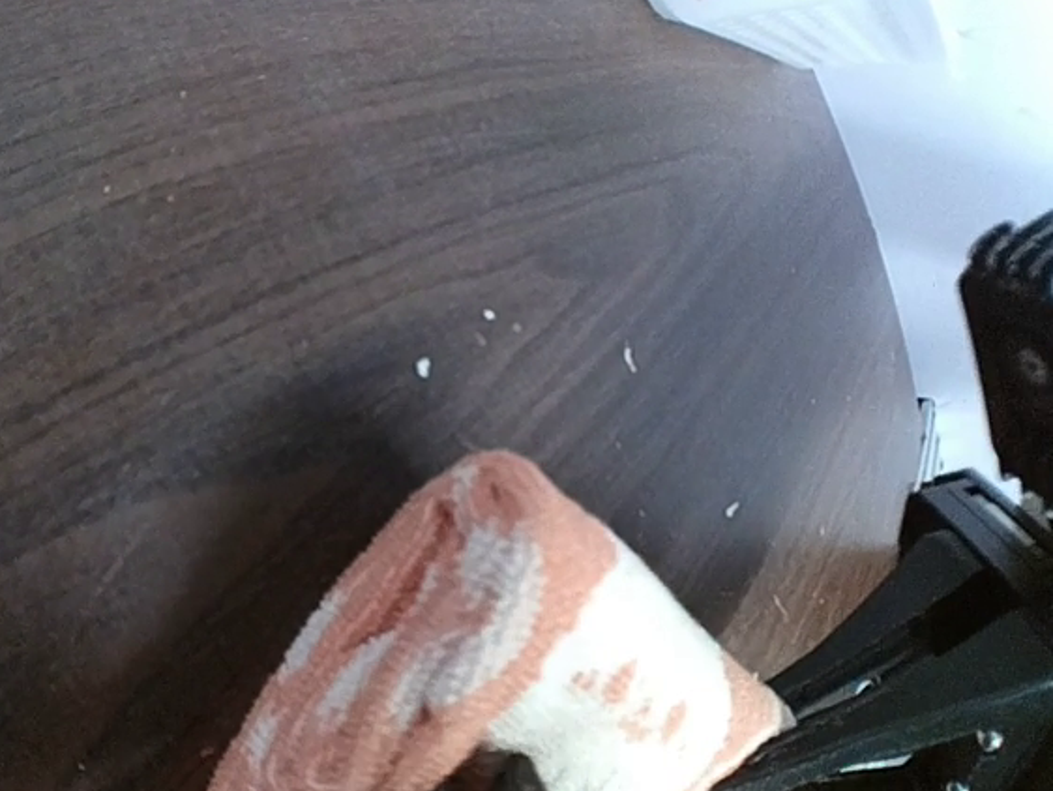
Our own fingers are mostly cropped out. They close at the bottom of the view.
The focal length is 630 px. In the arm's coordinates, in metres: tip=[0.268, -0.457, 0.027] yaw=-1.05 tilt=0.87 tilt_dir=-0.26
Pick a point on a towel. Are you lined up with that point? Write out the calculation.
Towel: at (497, 625)
Where the gripper would land if it went straight down: (405, 752)
Offset right in the image: about -0.012 m (measured parallel to the ground, though from here the point appears right of the landing spot)
Offset up in the image: about 0.029 m
Image right, in the arm's axes = (cos(yaw), sin(yaw)) = (cos(-1.05), sin(-1.05)) = (0.498, -0.867)
Image up, in the arm's axes = (-sin(yaw), cos(yaw)) = (0.867, 0.498)
Move = offset right * image right + offset up * image up = -0.012 * (0.498, -0.867) + 0.029 * (0.867, 0.498) = (0.019, 0.025) m
New position = tip + move = (0.268, -0.457) + (0.019, 0.025) = (0.287, -0.432) m
Length of the move = sqrt(0.019^2 + 0.025^2) = 0.031 m
Lined up (within 0.02 m)? 0.031 >= 0.02, so no
